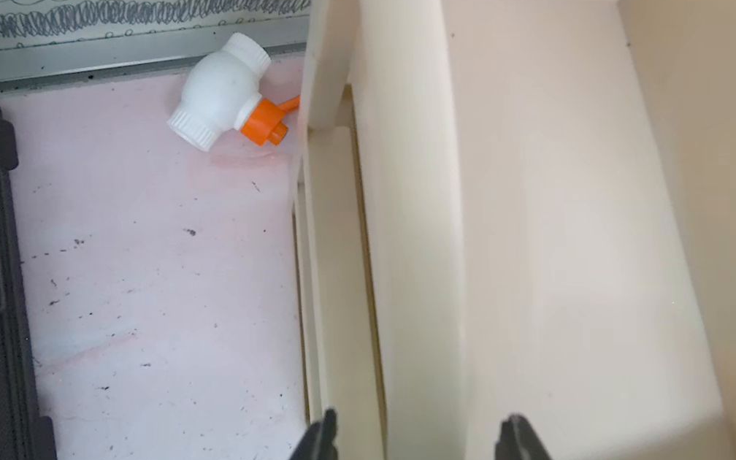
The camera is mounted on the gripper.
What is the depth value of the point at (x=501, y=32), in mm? Approximately 152 millimeters.
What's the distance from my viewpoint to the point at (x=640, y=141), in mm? The camera is 157 millimeters from the point at (x=640, y=141).
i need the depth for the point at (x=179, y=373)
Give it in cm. That's 31.9 centimeters.
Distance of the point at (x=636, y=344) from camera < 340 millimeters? Yes
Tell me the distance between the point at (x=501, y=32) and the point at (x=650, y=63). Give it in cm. 5.3 centimeters
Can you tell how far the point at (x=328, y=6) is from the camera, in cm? I'd say 10.8 centimeters.
